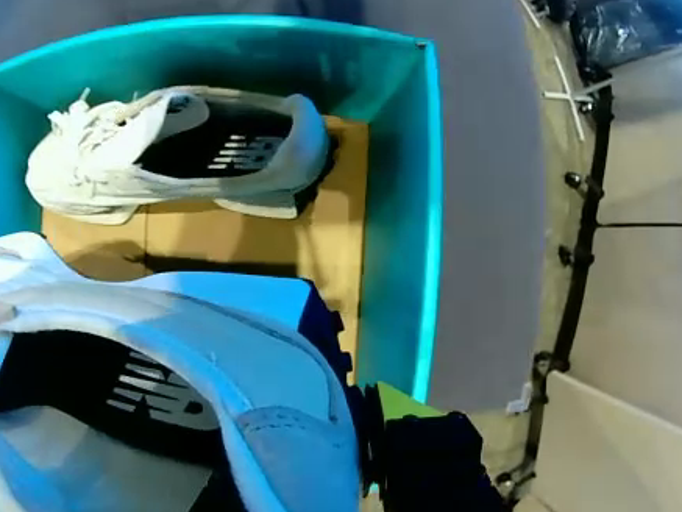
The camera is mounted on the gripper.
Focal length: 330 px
**The surface at (565, 440) is further than the surface at (422, 111) by how much? A rough figure will do. Use a full sentence.**
Subtracting the depth of the surface at (422, 111) from that of the surface at (565, 440) gives 84 cm.

**I need to know which is nearer the camera, the surface at (159, 233) or the box at (423, 188). Use a full sentence.**
Out of the surface at (159, 233) and the box at (423, 188), closest to the camera is the box at (423, 188).

**Distance from camera to the surface at (428, 17) minus distance to the surface at (159, 247): what is it? A rough figure will do. Use a full sentence.**
Along the optical axis, the surface at (428, 17) is offset behind the surface at (159, 247) by 4 cm.

**Distance between the box at (423, 188) and the surface at (565, 440) please
A rough figure will do. Use a full sentence.**
The straight-line distance between the box at (423, 188) and the surface at (565, 440) is 151 cm.

